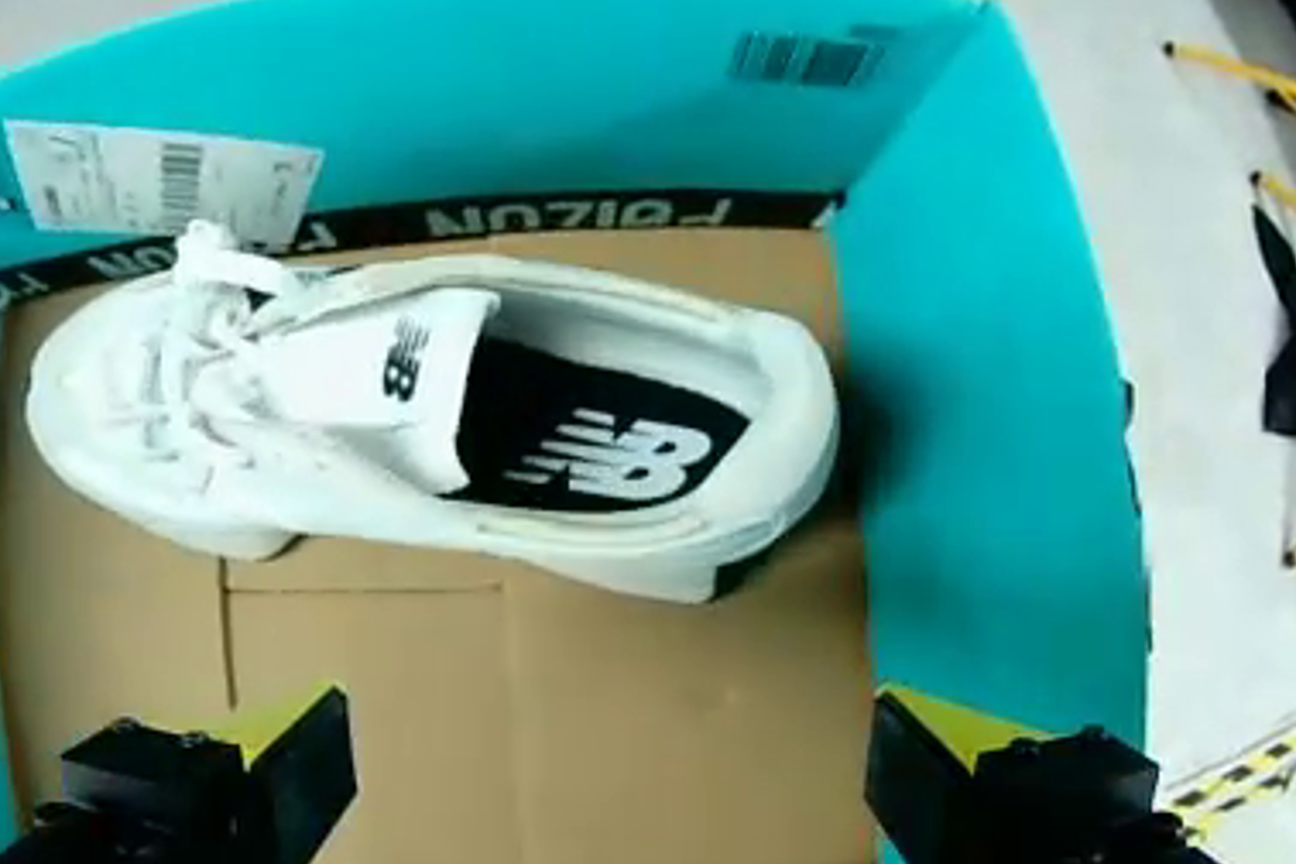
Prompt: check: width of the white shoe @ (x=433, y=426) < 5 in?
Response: yes

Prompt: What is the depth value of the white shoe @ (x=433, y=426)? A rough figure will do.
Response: 16 cm

